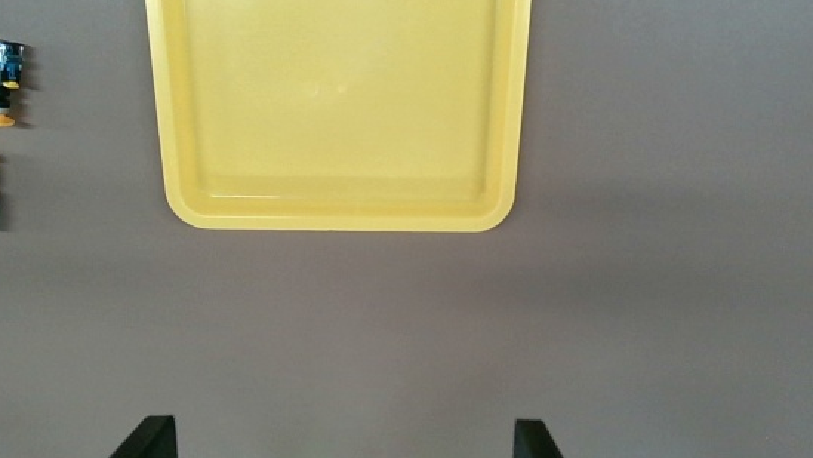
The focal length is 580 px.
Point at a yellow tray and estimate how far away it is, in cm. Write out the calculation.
Pixel: (338, 74)
Edge pixels: (153, 77), (524, 83)
Apparent span = √((524 − 153)² + (83 − 77)²) = 371 px
True span ≈ 33.6 cm
Distance from the camera = focal length × true span ÷ apparent span = 580 × 33.6 ÷ 371 = 52.5 cm
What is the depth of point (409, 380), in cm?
64.5
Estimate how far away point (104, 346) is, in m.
0.629
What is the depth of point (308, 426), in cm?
66.4
